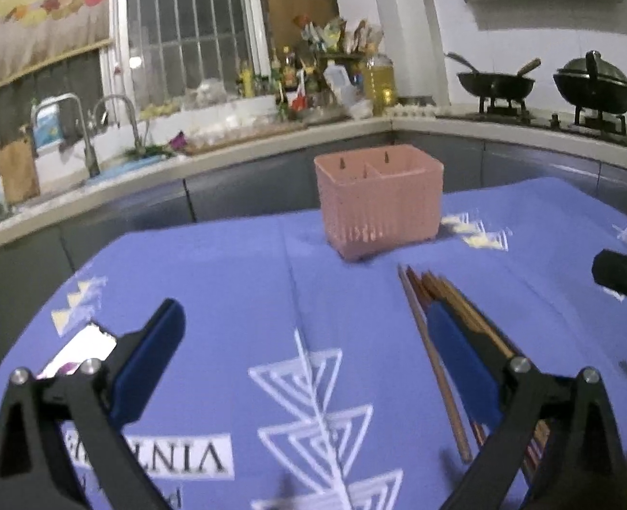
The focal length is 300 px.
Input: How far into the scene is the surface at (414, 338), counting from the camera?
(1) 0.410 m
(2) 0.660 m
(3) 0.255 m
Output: (3)
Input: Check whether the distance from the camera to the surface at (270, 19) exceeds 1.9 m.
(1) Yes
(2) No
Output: (2)
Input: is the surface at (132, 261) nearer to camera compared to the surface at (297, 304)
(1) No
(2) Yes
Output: (1)
